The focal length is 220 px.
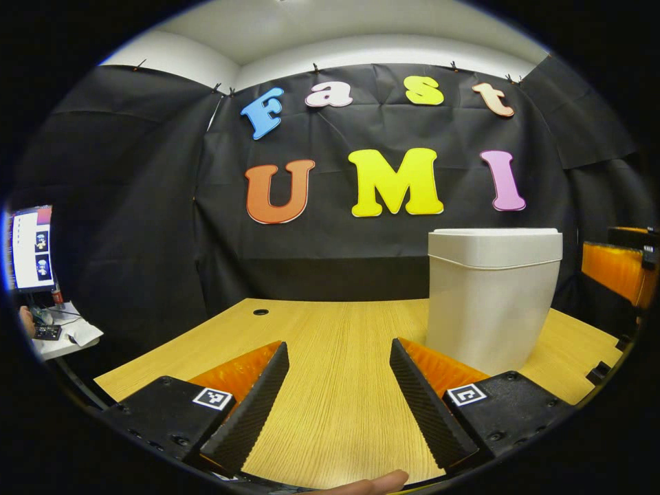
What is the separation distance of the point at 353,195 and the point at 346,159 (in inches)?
6.59

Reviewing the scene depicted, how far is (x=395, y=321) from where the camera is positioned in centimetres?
52.2

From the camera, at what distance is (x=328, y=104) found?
73.9 cm

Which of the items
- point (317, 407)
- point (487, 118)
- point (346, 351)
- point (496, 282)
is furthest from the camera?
point (487, 118)

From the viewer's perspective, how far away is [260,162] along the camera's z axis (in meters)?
0.81

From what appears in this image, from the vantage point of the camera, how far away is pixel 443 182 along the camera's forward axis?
660 millimetres

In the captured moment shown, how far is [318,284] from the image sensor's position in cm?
74.6

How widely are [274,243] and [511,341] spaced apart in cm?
75.3

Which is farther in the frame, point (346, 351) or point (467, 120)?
point (467, 120)

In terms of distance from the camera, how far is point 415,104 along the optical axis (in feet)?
2.24

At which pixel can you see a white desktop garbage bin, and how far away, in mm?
[490,295], 196 mm

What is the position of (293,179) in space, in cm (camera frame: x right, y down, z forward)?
(-13.7, -29.2, 78.1)

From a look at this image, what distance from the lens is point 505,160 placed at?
1.888 feet

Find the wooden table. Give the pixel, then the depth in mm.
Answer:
[328,344], 431 mm

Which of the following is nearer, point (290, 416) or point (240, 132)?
point (290, 416)

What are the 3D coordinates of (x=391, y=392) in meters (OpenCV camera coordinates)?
(0.092, 0.253, 0.257)

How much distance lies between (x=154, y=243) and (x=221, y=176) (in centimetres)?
41.3

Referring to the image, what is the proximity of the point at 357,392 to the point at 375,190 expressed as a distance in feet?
2.16

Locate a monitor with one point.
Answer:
[31,249]

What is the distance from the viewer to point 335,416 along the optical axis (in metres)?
0.21
